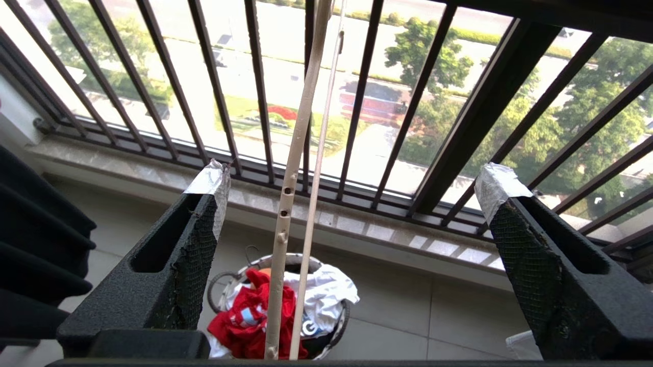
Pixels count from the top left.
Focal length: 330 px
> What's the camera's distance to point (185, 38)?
0.777 metres, roughly.
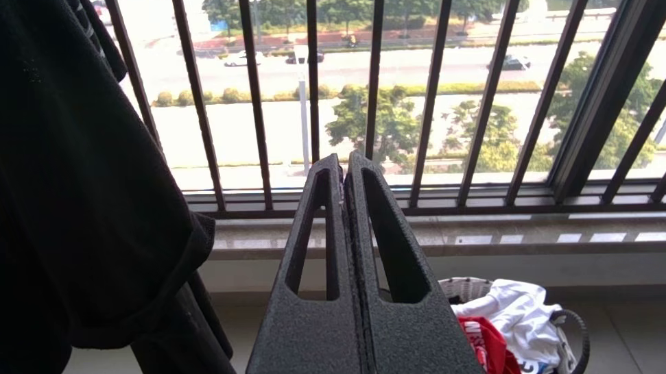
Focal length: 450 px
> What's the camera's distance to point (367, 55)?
0.921 metres, roughly.
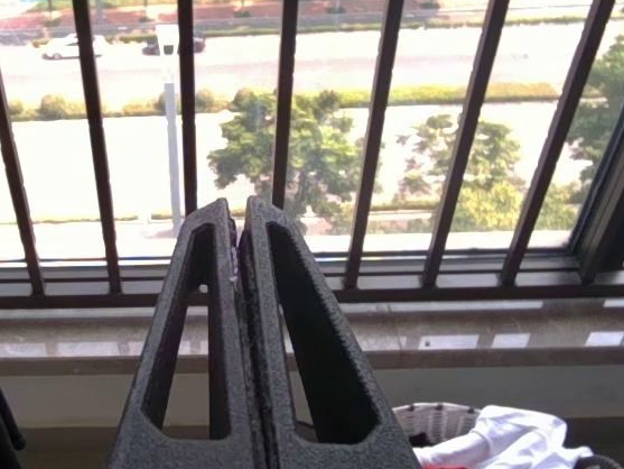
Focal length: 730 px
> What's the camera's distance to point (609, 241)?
1.237 metres, roughly.
